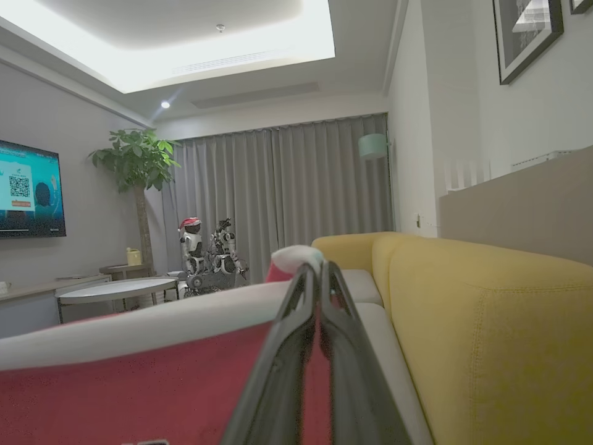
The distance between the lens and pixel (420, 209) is 2.10 m.
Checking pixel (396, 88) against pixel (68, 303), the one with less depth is pixel (68, 303).
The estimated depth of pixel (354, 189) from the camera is 3.77 m.
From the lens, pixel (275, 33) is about 3.00 m away.
